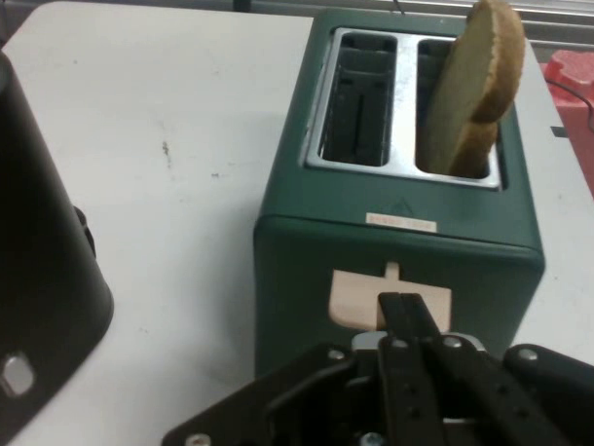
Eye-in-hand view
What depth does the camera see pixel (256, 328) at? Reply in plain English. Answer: From where the picture was taken, pixel (256, 328) is about 29.7 cm away.
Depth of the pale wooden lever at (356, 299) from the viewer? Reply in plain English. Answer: The picture puts the pale wooden lever at (356, 299) at a depth of 24.5 cm.
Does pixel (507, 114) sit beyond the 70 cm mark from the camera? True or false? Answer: false
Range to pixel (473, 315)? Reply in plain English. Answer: The camera's distance to pixel (473, 315) comes out to 26.3 cm.
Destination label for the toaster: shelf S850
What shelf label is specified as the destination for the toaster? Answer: The specified destination for the toaster is shelf S850.
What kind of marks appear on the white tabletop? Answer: Small dark smudges and specks.
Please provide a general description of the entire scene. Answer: A dark green two-slot toaster stands on a white table, with bread protruding from its right slot. A black gripper extends from the bottom edge toward the pale lever on the front of the toaster. A dark object stands at the left, and something red is partly visible at the right edge.
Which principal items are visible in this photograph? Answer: A toaster, bread, a dark object and a black gripper.
